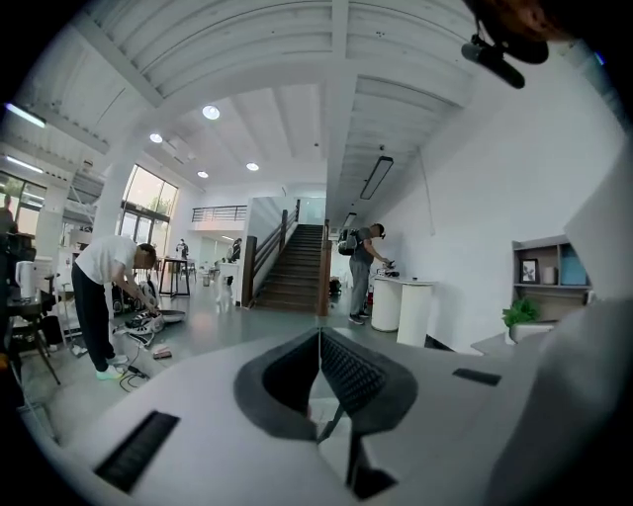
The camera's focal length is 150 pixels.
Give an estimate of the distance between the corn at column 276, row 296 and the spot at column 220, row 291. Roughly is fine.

not in the image

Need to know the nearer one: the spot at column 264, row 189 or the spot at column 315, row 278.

the spot at column 315, row 278

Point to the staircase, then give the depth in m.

column 298, row 266, 3.8m

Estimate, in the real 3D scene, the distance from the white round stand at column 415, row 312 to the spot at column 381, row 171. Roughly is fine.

1.8m

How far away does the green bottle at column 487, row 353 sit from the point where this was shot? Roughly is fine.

not found

